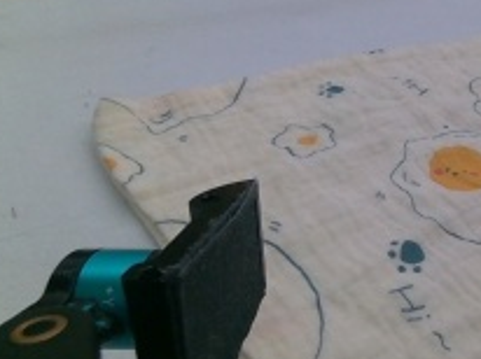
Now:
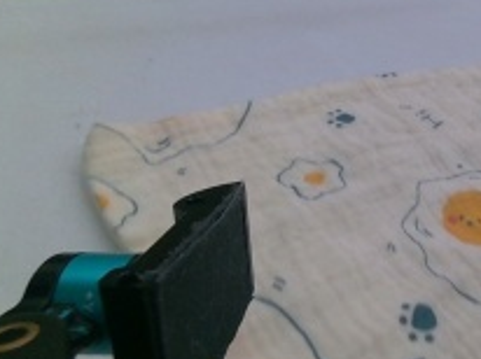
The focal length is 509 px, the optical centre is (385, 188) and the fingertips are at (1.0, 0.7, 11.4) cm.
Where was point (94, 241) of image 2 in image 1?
[106, 197]
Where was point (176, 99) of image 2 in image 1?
[176, 77]
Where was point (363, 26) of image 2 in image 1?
[351, 12]
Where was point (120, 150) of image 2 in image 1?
[125, 121]
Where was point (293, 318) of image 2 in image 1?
[288, 254]
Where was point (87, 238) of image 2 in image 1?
[100, 196]
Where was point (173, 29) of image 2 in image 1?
[172, 21]
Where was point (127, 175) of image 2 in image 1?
[133, 143]
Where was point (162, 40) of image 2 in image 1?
[161, 31]
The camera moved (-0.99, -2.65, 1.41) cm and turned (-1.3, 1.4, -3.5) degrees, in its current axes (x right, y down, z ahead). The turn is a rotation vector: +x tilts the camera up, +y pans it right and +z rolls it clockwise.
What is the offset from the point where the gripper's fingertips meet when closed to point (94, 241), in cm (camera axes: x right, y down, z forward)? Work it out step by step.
In image 1: (106, 197)
Lens distortion: small
Corrected for the turn = (106, 197) rotated by (1.3, -1.4, 3.5) degrees = (90, 168)
Disparity in y = 168 - 241 = -73 px
Pixels from centre = 168 - 188 = -20 px
Depth = (focal length * move down - pixels from centre * move ahead) / disparity = (509 * (-2.65) - (-20) * 1.41) / (-73) = (-1348.85 - (-28.2)) / (-73) = -1320.65 / (-73) = 18.1 cm
Right of the camera = (x - centre x) * depth / focal length = (94 - 385) * 18.1 / 509 = -10.3 cm
Down from the camera = (y - centre y) * depth / focal length = (241 - 188) * 18.1 / 509 = 1.9 cm
Offset = (right, down, depth) - fingertips = (-10.3, 1.9, 18.1) - (1.0, 0.7, 11.4) = (-11.3, 1.2, 6.7) cm
Between the fingers? no
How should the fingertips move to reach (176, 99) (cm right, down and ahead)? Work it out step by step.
In image 1: (176, 77)
Lens distortion: small
Corrected for the turn = (176, 77) rotated by (1.3, -1.4, 3.5) degrees = (168, 50)
Disparity in y = 50 - 99 = -49 px
Pixels from centre = 50 - 188 = -138 px
Depth = (focal length * move down - pixels from centre * move ahead) / disparity = (509 * (-2.65) - (-138) * 1.41) / (-49) = (-1348.85 - (-194.58)) / (-49) = -1154.27 / (-49) = 23.6 cm
Right of the camera = (x - centre x) * depth / focal length = (176 - 385) * 23.6 / 509 = -9.7 cm
Down from the camera = (y - centre y) * depth / focal length = (99 - 188) * 23.6 / 509 = -4.1 cm
Offset = (right, down, depth) - fingertips = (-9.7, -4.1, 23.6) - (1.0, 0.7, 11.4) = (-10.7, -4.8, 12.2) cm
Between the fingers? no
